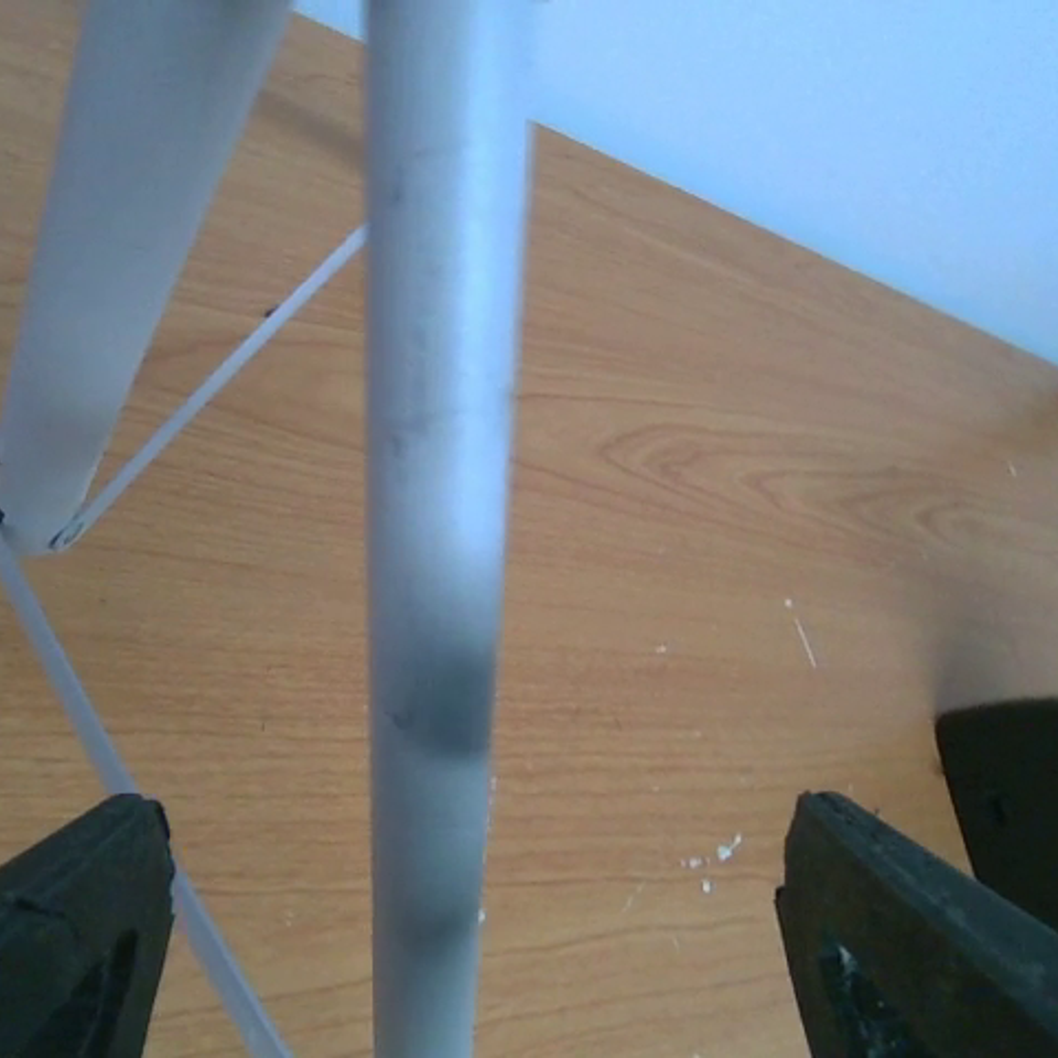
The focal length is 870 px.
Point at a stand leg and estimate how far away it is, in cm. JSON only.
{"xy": [448, 65], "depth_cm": 5.8}
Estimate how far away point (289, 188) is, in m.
0.340
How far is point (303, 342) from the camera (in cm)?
31.4
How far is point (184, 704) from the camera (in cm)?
24.2
